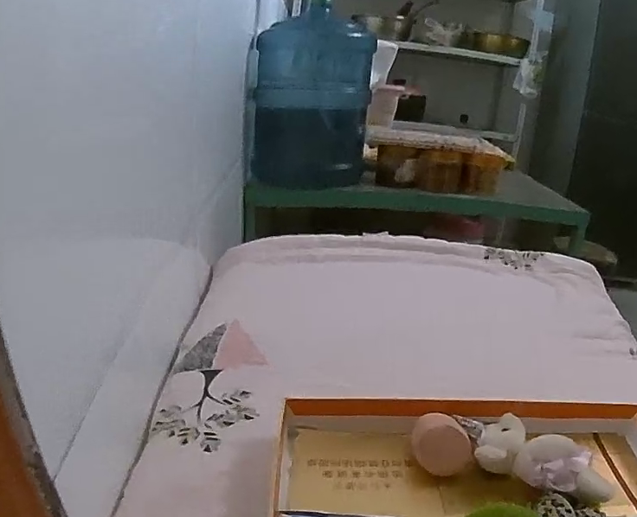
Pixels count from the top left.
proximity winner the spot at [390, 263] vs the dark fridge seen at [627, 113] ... The spot at [390, 263]
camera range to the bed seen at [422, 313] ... 23.2 inches
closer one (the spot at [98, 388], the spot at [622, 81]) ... The spot at [98, 388]
